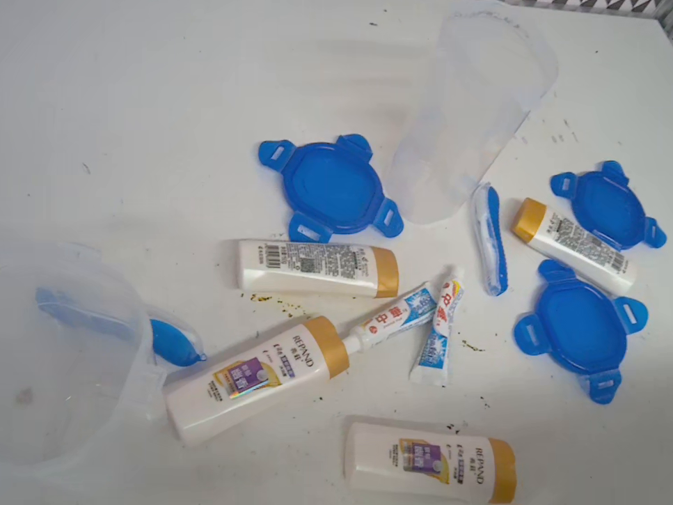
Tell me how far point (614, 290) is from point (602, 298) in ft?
0.059

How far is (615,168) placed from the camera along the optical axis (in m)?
0.531

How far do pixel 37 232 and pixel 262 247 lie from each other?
6.17 inches

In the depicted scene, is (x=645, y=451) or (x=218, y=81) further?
(x=218, y=81)

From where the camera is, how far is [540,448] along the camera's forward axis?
1.132 ft

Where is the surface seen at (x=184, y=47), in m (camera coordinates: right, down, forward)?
(-0.137, -0.170, 0.463)

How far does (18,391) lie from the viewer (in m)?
0.279

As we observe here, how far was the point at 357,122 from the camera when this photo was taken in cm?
47.5

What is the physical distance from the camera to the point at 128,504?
0.260 metres

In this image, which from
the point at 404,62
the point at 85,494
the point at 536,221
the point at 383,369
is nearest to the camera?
the point at 85,494

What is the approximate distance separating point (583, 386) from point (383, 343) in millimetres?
178

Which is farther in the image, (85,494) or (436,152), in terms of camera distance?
(436,152)

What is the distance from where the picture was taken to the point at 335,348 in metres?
0.322

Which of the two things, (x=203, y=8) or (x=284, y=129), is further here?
(x=203, y=8)

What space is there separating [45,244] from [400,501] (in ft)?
0.972

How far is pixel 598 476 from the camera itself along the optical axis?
13.54 inches

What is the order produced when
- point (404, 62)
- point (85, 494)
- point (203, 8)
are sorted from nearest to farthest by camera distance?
point (85, 494), point (203, 8), point (404, 62)

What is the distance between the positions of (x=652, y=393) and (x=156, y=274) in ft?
1.398

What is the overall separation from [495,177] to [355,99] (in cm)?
15.7

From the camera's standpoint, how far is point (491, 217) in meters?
0.436

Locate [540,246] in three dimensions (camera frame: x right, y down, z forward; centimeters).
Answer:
(19.0, -0.2, 43.6)

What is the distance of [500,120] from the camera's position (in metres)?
0.332

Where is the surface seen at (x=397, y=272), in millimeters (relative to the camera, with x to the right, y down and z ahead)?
(49, 17, 368)
